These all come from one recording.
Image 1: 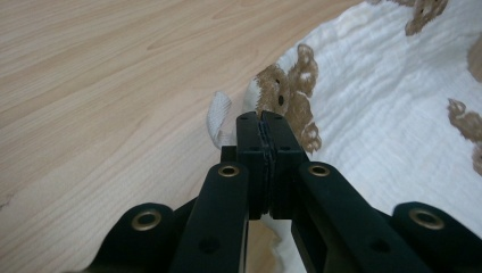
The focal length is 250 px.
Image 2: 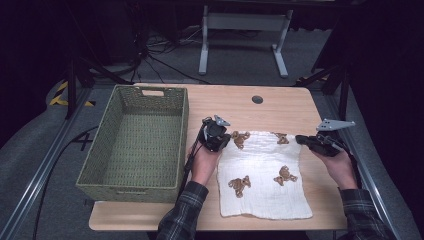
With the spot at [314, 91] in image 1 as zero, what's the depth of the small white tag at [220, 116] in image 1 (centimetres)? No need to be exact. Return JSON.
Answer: {"answer_cm": 4}
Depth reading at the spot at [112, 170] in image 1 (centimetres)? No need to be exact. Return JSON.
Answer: {"answer_cm": 17}
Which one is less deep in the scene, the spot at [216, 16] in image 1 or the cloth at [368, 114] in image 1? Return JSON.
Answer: {"answer": "cloth at [368, 114] in image 1"}
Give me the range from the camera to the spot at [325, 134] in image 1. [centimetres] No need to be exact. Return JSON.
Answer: {"answer_cm": 18}
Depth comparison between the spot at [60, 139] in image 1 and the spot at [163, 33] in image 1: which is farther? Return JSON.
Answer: {"answer": "spot at [163, 33] in image 1"}
